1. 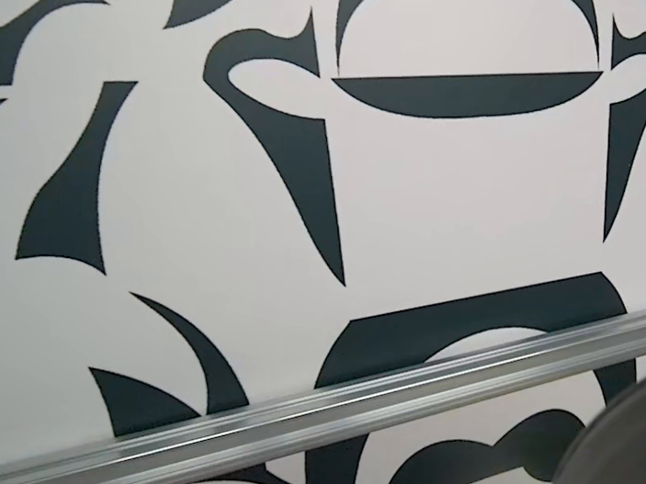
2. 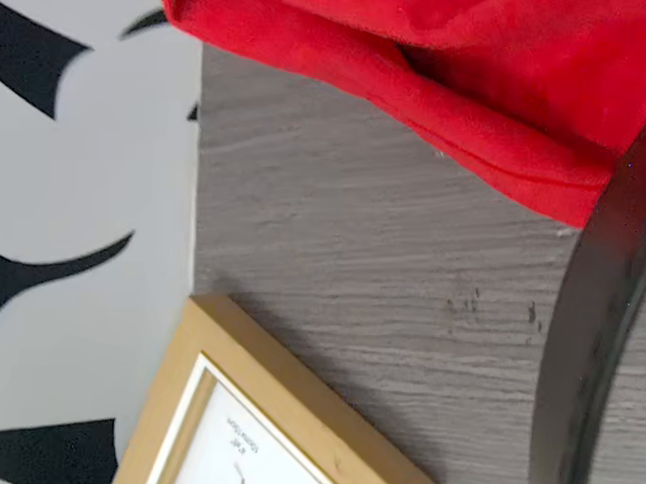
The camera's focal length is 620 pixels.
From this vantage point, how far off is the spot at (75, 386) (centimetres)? 37.4 centimeters
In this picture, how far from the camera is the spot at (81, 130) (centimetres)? 38.6 centimeters
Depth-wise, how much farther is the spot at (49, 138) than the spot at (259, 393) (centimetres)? 10.3 centimeters
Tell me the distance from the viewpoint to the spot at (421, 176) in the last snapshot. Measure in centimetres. 25.4 centimeters
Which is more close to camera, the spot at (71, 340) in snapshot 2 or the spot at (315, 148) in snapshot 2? The spot at (315, 148) in snapshot 2
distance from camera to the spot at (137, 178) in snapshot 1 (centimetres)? 44.7 centimeters
